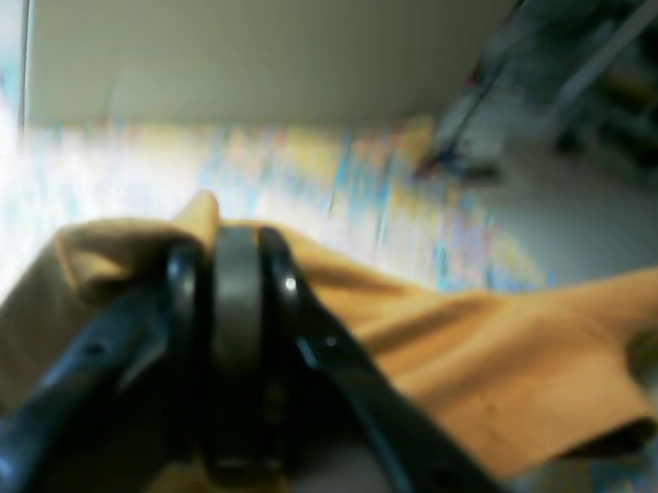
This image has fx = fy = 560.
Question: The surface at (301, 73) is how far from the surface at (93, 142)? Use centimeters.
Answer: 31.4

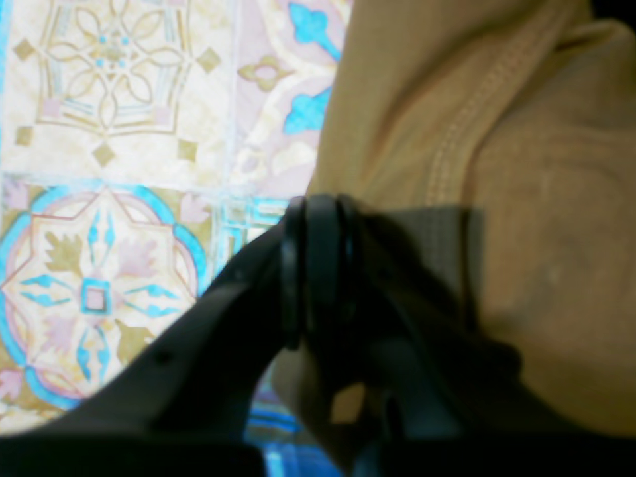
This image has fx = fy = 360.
Question: The surface at (58, 257) is how far from the surface at (125, 337)? Use centimeters.
Answer: 4.1

